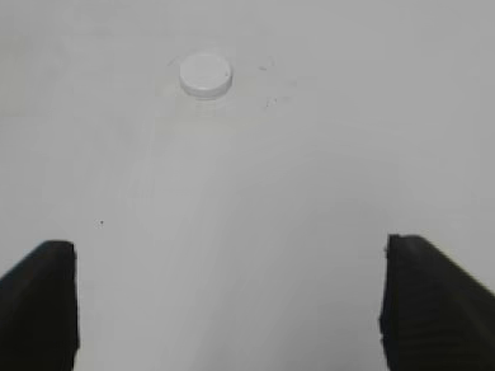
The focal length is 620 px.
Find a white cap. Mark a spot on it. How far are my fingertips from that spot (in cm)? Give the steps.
Where the fingertips would meet: at (232, 285), depth ~ 12.1 cm
White cap: at (206, 73), depth ~ 46.6 cm
Ahead = object depth - fingertip depth = 46.6 - 12.1 = 34.5 cm
Right of the fingertips ~ -2.3 cm
Down from the fingertips ~ -8.7 cm
Distance = sqrt(ahead**2 + right**2 + down**2) = sqrt(34.5**2 + (-2.3)**2 + (-8.7)**2) = 35.7 cm
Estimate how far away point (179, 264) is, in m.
0.38
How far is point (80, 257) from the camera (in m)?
0.38
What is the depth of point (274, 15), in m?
0.52
